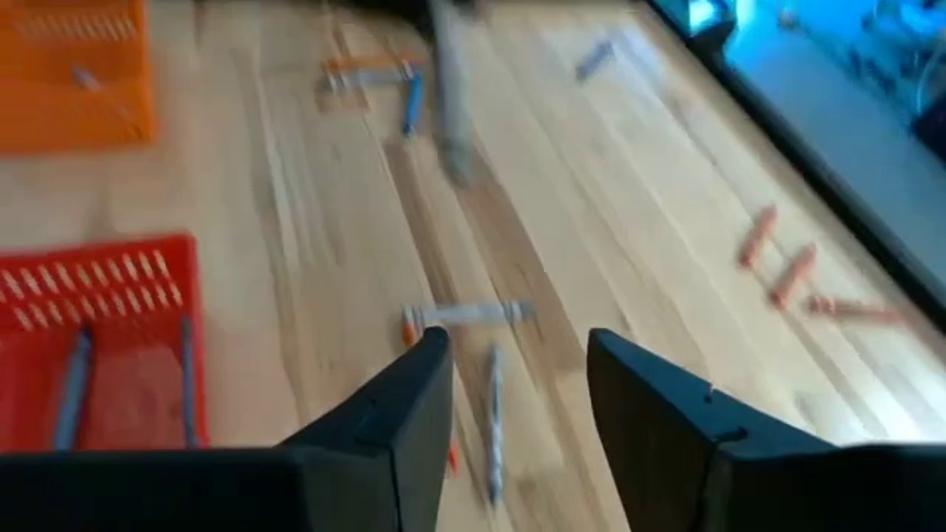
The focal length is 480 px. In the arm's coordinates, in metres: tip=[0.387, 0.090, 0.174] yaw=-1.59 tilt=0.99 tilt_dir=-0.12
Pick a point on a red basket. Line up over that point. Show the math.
Red basket: pixel (113, 293)
Where the gripper would land: (447, 497)
Gap right in the image ≈ -0.191 m
Gap up in the image ≈ 0.089 m
Image right, in the arm's axes = (cos(yaw), sin(yaw)) = (cos(-1.59), sin(-1.59)) = (-0.019, -1.000)
Image up, in the arm's axes = (-sin(yaw), cos(yaw)) = (1.000, -0.019)
Move = gap right * image right + gap up * image up = -0.191 * (-0.019, -1.000) + 0.089 * (1.000, -0.019) = (0.093, 0.189) m
Goal = tip + move = (0.387, 0.090) + (0.093, 0.189) = (0.480, 0.279) m
Length of the move = sqrt(0.093^2 + 0.189^2) = 0.211 m
Lined up before the move (within 0.02 m)? 0.211 >= 0.02, so no
